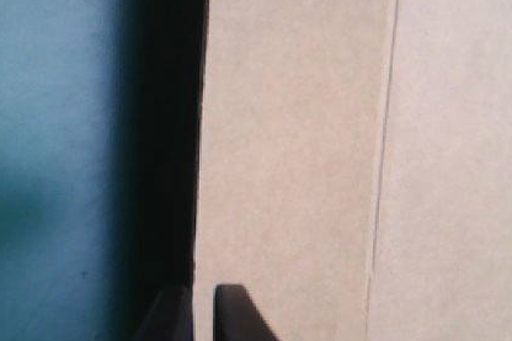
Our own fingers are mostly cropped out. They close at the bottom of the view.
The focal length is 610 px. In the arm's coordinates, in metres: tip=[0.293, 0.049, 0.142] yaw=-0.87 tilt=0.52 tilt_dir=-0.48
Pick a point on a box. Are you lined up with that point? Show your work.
Box: at (425, 153)
Where the gripper would land: (90, 242)
Error right in the image ≈ 0.136 m
Error up in the image ≈ 0.016 m
Image right, in the arm's axes = (cos(yaw), sin(yaw)) = (cos(-0.87), sin(-0.87)) = (0.645, -0.764)
Image up, in the arm's axes = (-sin(yaw), cos(yaw)) = (0.764, 0.645)
Move = error right · image right + error up · image up = 0.136 · (0.645, -0.764) + 0.016 · (0.764, 0.645) = (0.100, -0.094) m
New position = tip + move = (0.293, 0.049) + (0.100, -0.094) = (0.393, -0.045) m
Distance to move = √(0.100² + (-0.094)²) = 0.137 m
Lined up (within 0.02 m)? 0.137 ≥ 0.02, so no
